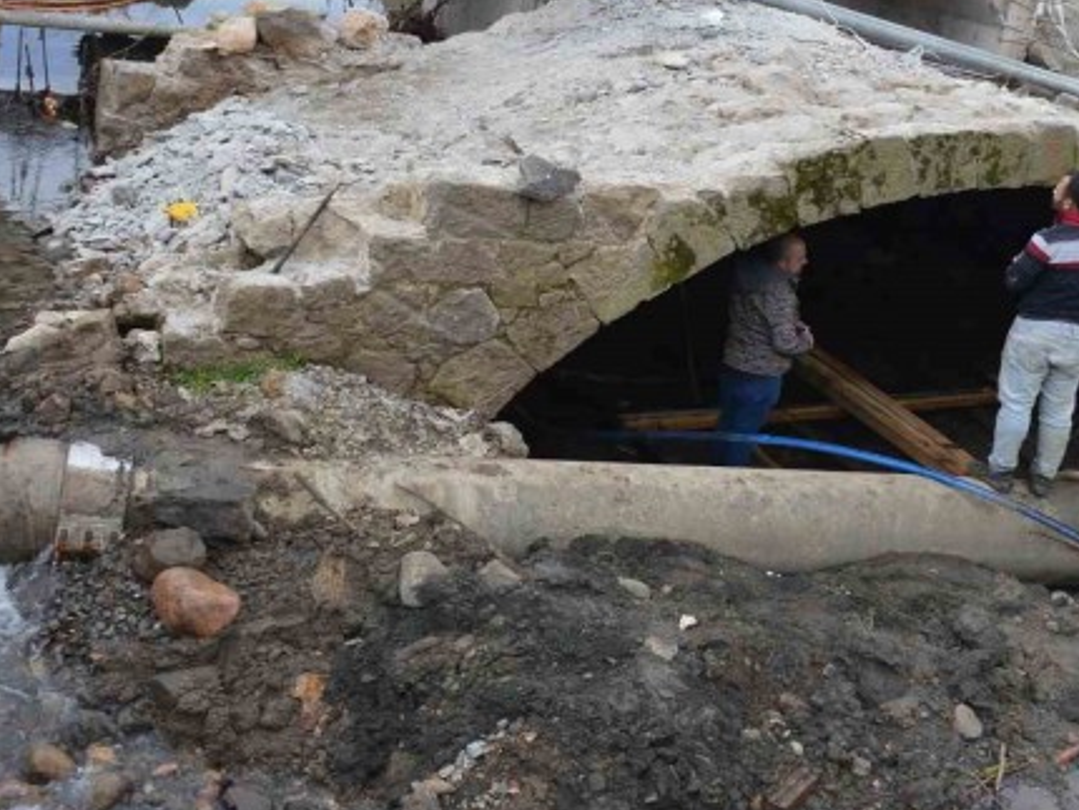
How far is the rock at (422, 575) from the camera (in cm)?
496.1
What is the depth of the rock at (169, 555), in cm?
489.8
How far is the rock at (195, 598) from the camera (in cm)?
476.6
